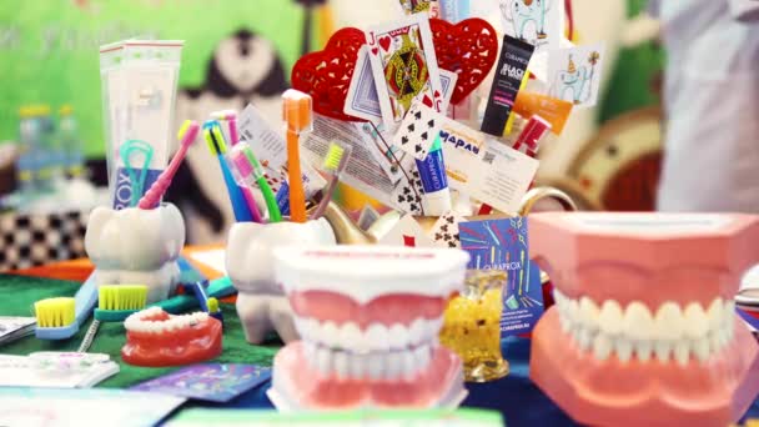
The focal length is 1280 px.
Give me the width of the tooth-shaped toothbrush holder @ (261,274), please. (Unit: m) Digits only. 0.086
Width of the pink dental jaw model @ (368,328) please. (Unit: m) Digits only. 0.130
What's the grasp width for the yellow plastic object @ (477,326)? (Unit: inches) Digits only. 1.6
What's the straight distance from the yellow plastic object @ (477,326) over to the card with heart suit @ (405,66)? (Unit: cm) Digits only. 23.7
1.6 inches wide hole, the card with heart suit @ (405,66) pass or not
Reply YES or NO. NO.
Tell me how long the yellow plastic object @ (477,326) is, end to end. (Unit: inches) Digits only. 3.2
